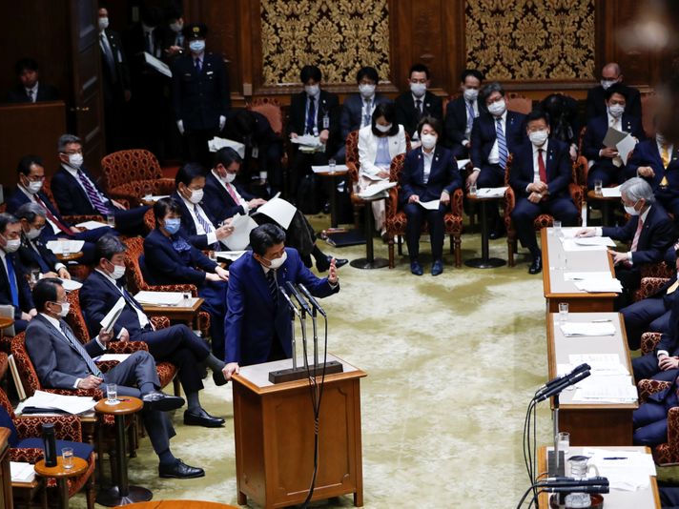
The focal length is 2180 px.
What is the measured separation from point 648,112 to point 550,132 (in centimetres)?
2087

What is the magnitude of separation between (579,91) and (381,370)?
10019mm

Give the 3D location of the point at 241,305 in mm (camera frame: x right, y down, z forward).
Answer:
(-526, 275, 11755)

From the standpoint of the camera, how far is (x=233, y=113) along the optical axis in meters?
23.8

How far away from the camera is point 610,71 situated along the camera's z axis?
22.5 metres

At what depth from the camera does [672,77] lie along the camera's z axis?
5.28 feet

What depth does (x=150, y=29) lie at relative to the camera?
2569 centimetres

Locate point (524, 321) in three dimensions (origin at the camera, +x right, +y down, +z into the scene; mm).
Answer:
(1481, 537, 17445)

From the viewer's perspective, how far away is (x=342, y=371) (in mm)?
10774

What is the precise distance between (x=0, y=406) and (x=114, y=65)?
15.3 metres

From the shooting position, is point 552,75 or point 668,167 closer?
point 668,167

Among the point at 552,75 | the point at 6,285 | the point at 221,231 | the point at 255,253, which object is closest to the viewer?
the point at 255,253

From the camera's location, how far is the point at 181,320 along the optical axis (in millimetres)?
14643

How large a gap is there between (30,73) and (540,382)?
323 inches

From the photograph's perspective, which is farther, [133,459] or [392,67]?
[392,67]

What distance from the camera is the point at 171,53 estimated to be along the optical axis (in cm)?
2510

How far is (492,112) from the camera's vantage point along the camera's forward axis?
21.8 meters

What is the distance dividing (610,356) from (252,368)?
2.17 meters

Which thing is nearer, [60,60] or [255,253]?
[255,253]

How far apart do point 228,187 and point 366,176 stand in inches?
131

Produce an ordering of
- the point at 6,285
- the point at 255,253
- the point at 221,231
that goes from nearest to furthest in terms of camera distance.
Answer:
the point at 255,253 → the point at 6,285 → the point at 221,231

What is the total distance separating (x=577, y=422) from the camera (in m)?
10.7

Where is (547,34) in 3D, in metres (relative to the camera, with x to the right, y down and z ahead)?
(2.38, -2.51, 24.98)
